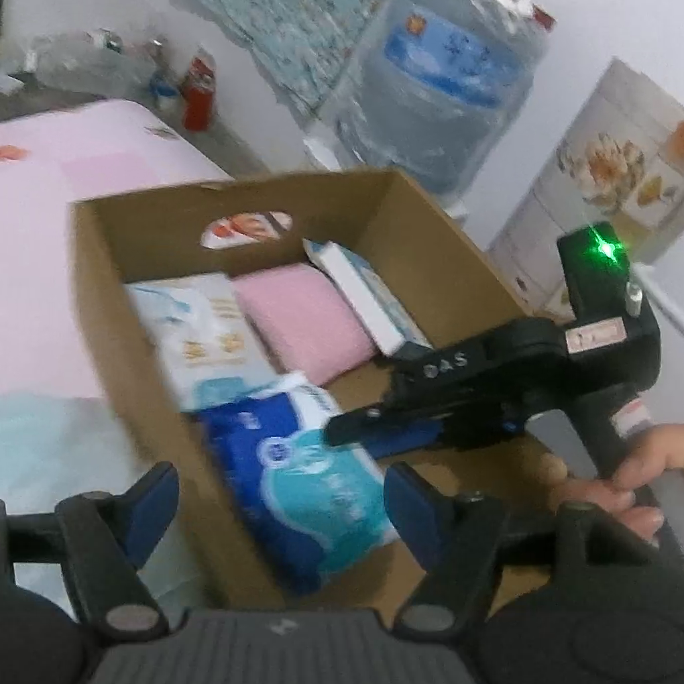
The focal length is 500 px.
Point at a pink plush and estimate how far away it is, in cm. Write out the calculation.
Position in the image: (315, 335)
Opposite edges: (268, 269), (341, 373)
Size in pixels = √((341 − 268)² + (373 − 269)²) = 127 px
Real size ≈ 11.0 cm
Distance from the camera = focal length × real size ÷ size in pixels = 500 × 11.0 ÷ 127 = 43.3 cm
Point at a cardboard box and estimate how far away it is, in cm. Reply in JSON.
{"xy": [140, 235], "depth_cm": 34.0}
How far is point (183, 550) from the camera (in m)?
0.216
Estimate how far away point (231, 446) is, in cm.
30.0
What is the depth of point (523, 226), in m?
0.696
